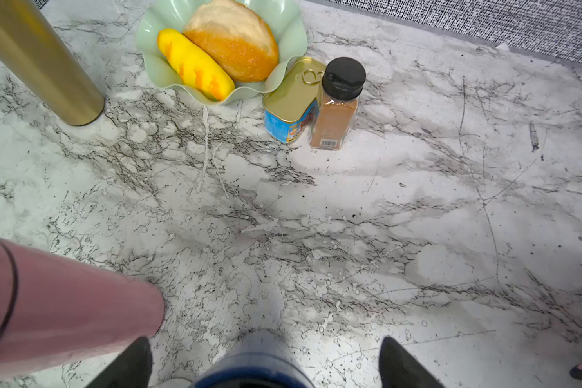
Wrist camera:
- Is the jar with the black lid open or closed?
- Closed
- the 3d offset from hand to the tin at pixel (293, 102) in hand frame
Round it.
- Relative to the gripper's fingertips, the tin at pixel (293, 102) is positioned 4 cm to the right, 4 cm up and 27 cm forward.
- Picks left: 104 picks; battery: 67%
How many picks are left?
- There are 104 picks left.
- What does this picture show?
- A gripper's view of a marbled white surface with a green scalloped dish holding bread and a yellow item, a tin, a black-lidded jar, and gold and pink cylindrical objects.
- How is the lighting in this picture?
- Bright and fairly even
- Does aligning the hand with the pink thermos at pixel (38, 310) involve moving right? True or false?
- False.
